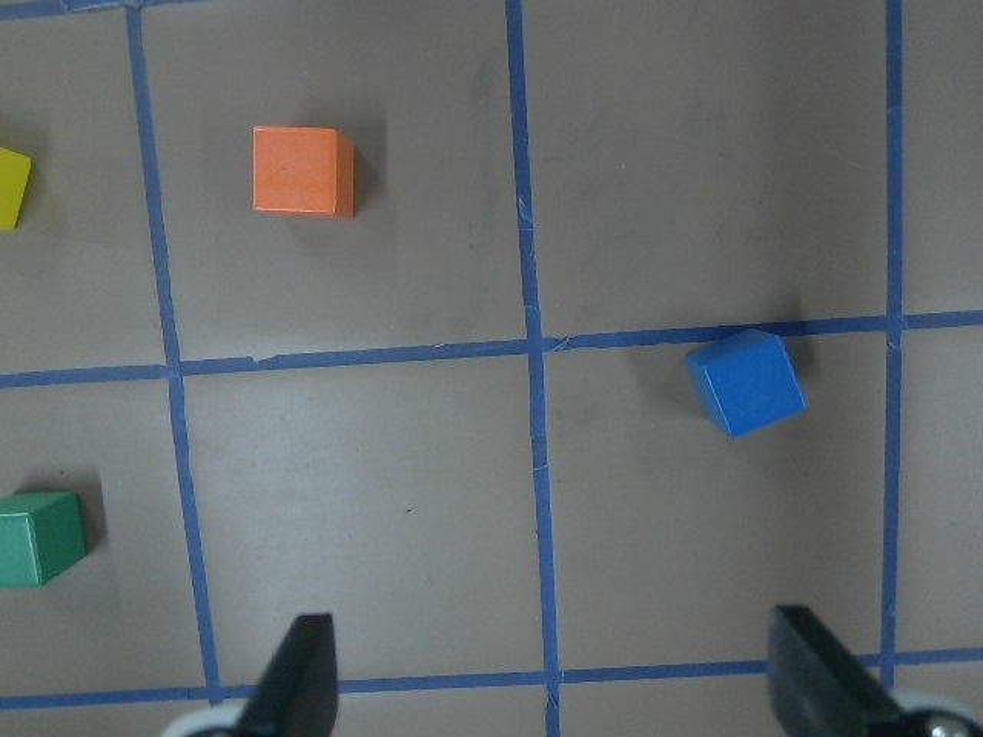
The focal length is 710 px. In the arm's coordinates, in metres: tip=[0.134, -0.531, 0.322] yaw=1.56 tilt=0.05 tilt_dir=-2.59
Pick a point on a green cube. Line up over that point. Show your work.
Green cube: at (42, 544)
Where the gripper would land: (525, 418)
Error right in the picture ~ -0.313 m
Error up in the picture ~ -0.068 m
Picture right, in the arm's axes = (cos(yaw), sin(yaw)) = (cos(1.56), sin(1.56)) = (0.011, 1.000)
Picture up, in the arm's axes = (-sin(yaw), cos(yaw)) = (-1.000, 0.011)
Move = error right * picture right + error up * picture up = -0.313 * (0.011, 1.000) + (-0.068) * (-1.000, 0.011) = (0.065, -0.314) m
Goal = tip + move = (0.134, -0.531) + (0.065, -0.314) = (0.199, -0.845) m
Distance to move = sqrt(0.065**2 + (-0.314)**2) = 0.321 m
Lined up already (within 0.02 m)? 0.321 >= 0.02, so no
